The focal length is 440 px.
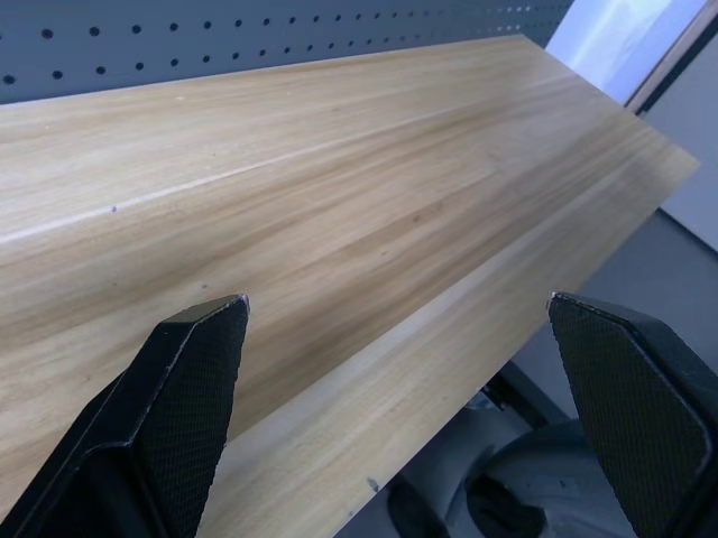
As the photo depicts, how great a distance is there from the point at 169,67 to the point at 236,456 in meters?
0.273

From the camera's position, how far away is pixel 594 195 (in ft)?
1.314

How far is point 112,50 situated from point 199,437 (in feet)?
0.990

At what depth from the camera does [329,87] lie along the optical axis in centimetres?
37.3

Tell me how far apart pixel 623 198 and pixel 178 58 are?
0.402 metres

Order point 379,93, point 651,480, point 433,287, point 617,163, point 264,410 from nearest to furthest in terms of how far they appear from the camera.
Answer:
point 651,480 < point 264,410 < point 433,287 < point 379,93 < point 617,163

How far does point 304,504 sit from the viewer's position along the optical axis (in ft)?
0.583

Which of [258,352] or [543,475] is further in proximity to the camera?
[543,475]

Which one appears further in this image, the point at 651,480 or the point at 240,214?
the point at 240,214

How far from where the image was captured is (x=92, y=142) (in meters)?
0.259

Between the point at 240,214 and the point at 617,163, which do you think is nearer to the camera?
the point at 240,214

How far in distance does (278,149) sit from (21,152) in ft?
0.478

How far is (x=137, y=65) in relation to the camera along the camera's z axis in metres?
0.307

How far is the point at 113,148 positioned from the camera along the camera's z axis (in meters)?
0.261

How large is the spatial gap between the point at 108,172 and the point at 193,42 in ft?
0.422

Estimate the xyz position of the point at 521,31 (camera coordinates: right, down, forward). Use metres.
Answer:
(0.234, -0.340, 0.625)

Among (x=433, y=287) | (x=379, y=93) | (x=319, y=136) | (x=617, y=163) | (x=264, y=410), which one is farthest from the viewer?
(x=617, y=163)

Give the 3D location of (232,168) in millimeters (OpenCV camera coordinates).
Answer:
(-78, -64, 280)

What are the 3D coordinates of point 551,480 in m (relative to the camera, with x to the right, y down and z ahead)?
(0.174, 0.188, 0.392)

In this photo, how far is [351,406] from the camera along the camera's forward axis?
208 mm

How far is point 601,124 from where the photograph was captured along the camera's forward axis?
20.26 inches

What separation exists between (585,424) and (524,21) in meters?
0.689

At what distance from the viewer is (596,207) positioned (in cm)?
38.9
